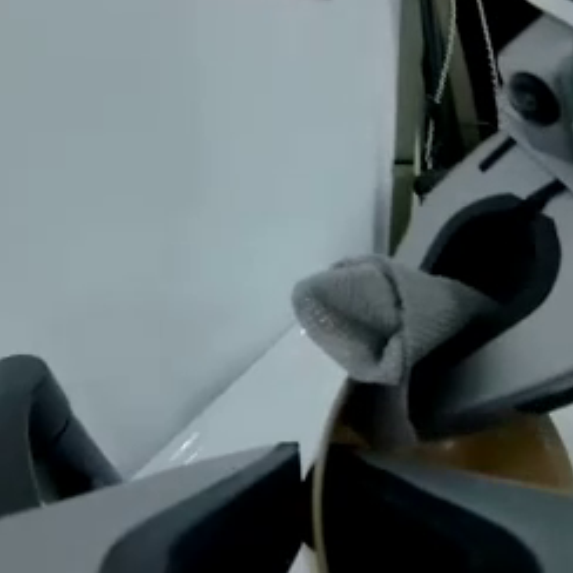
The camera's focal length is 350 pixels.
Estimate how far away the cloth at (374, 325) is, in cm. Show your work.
Physical span ≈ 3.3 cm
Endpoints: (341, 367), (419, 270)
Span in pixels = √((419 - 341)² + (367 - 270)²) = 124 px
Depth = focal length · physical span / span in pixels = 350 · 3.3 / 124 = 9.3 cm
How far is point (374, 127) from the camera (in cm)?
50.1
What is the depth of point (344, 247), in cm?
49.0
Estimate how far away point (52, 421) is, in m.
0.123
